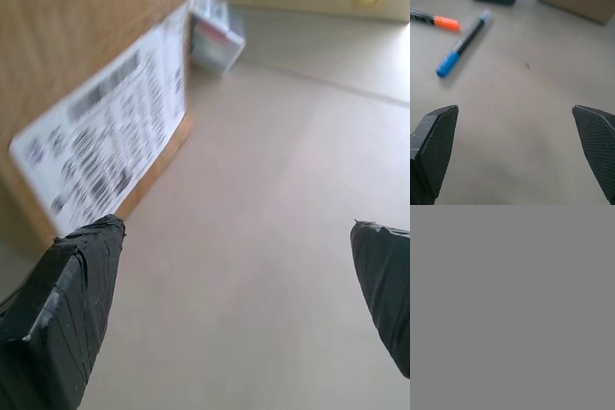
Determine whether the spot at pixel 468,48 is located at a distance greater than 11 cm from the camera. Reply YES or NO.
YES.

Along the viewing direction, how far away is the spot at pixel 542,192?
11 cm.

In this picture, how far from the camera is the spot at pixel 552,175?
11 cm.

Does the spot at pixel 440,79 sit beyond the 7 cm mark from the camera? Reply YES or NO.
YES.

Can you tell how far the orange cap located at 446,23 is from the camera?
21 cm.

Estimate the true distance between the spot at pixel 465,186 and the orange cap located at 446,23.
20 cm.

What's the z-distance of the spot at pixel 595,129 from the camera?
8 cm.

